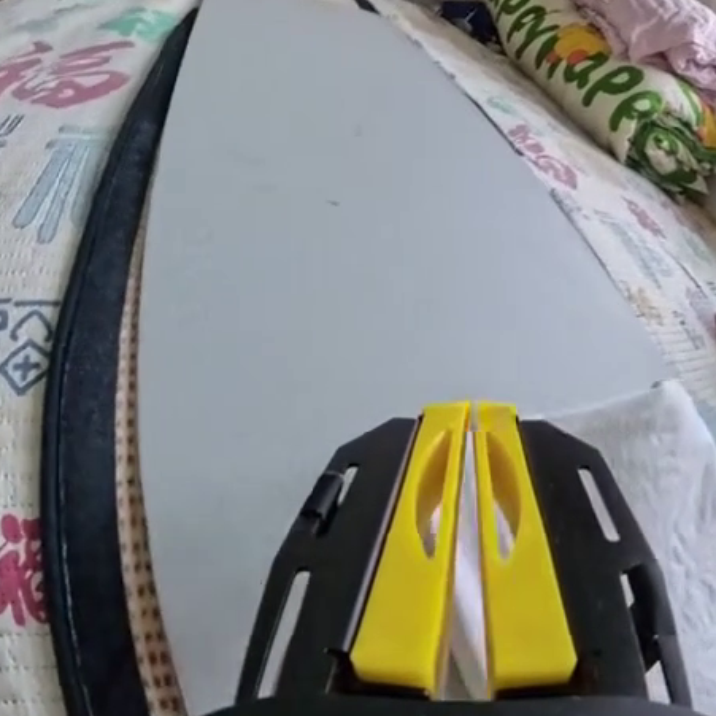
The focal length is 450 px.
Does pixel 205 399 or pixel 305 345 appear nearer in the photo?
pixel 205 399

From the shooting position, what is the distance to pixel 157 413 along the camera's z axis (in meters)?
0.316

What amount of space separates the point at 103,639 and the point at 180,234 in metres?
0.352

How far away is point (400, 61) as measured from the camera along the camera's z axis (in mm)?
1070

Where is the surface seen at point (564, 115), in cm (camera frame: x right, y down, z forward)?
(84.0, -109.2, 166.5)

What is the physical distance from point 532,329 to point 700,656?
16.49 inches

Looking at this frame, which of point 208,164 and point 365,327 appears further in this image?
point 208,164

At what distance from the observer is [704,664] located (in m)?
0.280

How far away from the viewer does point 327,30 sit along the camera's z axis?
105.7 centimetres

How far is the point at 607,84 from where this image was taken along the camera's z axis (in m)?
1.431

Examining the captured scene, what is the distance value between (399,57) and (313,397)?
3.702 ft

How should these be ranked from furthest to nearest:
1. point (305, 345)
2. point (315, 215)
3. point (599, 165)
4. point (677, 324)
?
point (599, 165)
point (677, 324)
point (315, 215)
point (305, 345)

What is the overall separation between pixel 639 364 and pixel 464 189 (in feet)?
1.268

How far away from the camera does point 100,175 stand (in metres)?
0.476

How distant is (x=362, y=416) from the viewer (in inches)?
14.44

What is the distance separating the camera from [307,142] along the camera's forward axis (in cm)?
61.6

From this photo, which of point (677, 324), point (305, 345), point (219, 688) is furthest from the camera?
point (677, 324)

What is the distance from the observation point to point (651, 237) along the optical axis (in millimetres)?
1051

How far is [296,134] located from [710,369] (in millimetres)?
867

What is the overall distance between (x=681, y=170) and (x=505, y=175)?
4.974 ft

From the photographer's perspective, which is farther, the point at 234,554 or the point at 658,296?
the point at 658,296

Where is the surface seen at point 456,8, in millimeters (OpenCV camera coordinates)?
(436, -2027, 2115)

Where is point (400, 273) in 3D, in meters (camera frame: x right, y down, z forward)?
(0.046, -0.094, 0.496)
